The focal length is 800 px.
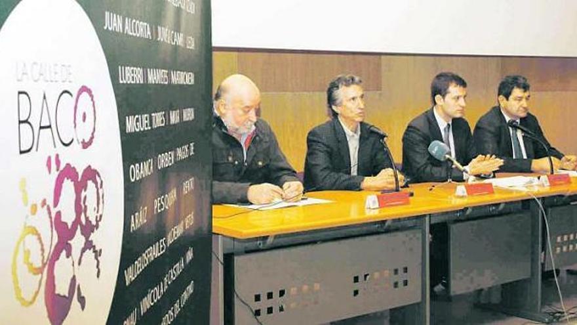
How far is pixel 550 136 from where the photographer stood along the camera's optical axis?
6887 millimetres

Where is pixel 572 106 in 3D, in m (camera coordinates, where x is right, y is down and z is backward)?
(2.47, -0.49, -6.96)

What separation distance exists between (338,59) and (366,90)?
0.36 metres

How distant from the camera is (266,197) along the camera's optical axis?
3805 mm

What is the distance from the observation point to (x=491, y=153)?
540 cm

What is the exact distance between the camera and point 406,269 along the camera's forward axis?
4.00 m

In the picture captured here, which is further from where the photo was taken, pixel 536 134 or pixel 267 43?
pixel 536 134

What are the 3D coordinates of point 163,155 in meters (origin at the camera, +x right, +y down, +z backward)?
(-0.23, -0.01, -1.50)

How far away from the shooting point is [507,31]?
5.46 metres

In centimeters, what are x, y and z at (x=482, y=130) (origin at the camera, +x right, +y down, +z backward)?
(133, -22, -547)

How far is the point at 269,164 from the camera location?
13.9 feet

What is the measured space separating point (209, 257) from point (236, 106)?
6.60 ft

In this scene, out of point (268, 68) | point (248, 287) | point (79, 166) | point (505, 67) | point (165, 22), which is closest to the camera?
point (79, 166)

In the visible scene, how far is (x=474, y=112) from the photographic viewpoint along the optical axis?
6.38 meters

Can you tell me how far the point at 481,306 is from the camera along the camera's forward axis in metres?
4.99

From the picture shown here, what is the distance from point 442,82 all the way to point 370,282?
5.78ft

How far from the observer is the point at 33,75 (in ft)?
2.87

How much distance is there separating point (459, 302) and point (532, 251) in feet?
2.01

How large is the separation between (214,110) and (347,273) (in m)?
1.08

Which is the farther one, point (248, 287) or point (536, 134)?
point (536, 134)

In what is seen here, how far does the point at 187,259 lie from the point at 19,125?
98 centimetres

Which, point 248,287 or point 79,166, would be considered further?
point 248,287

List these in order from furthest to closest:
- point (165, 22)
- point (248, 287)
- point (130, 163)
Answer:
1. point (248, 287)
2. point (165, 22)
3. point (130, 163)
